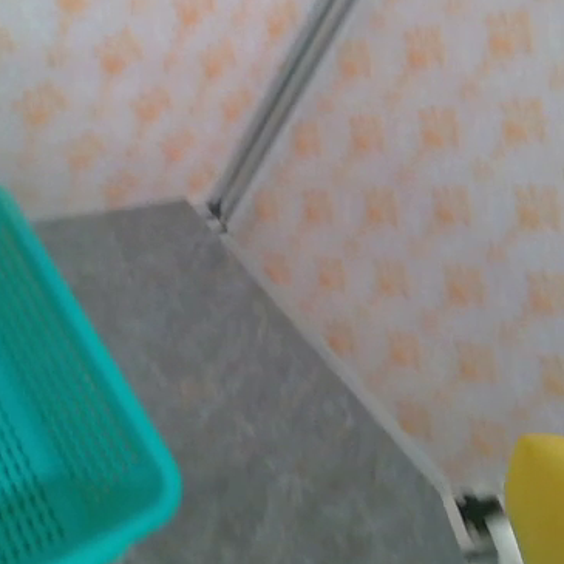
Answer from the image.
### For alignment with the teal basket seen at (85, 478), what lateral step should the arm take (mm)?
That's 124 mm left.

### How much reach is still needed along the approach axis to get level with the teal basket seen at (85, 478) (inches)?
10.7 in more.

